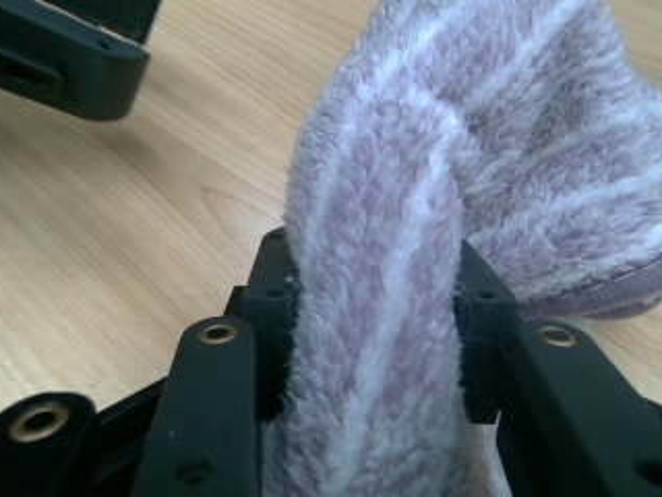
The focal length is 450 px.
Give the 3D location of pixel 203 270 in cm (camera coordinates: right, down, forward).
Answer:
(-4.0, 0.7, 14.1)

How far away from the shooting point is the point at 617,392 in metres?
0.060

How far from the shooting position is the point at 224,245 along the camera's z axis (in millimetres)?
147

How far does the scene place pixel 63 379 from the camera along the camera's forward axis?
0.119 meters

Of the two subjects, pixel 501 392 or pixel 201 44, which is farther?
pixel 201 44

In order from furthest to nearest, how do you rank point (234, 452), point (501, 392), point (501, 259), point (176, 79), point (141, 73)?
point (176, 79) → point (141, 73) → point (501, 259) → point (501, 392) → point (234, 452)

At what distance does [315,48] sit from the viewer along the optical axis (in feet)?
0.704

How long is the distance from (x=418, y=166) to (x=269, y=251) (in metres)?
0.036

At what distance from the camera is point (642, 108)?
3.54 inches

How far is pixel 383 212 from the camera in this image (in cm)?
7.5

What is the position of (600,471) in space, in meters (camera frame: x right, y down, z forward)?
(0.028, 0.023, 0.047)

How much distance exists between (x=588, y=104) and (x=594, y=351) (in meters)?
0.052

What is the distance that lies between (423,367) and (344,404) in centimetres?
1.3

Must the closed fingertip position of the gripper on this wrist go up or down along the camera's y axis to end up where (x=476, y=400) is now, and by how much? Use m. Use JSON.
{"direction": "down", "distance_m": 0.020}

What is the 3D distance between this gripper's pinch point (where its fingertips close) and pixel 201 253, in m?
0.059

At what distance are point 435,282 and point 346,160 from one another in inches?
1.01

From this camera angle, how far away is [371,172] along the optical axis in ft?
0.252

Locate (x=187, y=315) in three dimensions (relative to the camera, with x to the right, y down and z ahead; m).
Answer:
(-0.043, 0.020, 0.132)

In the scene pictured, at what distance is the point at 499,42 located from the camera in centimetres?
8.2

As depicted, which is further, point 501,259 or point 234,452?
point 501,259

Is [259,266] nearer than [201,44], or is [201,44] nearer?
[259,266]

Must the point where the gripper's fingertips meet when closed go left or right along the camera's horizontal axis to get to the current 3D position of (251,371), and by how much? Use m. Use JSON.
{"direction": "left", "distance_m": 0.018}

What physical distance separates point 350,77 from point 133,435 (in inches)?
2.75

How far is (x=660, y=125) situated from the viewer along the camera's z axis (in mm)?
90

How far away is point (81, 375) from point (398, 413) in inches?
3.68

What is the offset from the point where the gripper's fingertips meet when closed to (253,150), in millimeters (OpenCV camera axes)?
(-37, -44, 61)

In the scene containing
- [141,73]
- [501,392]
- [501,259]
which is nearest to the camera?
[501,392]
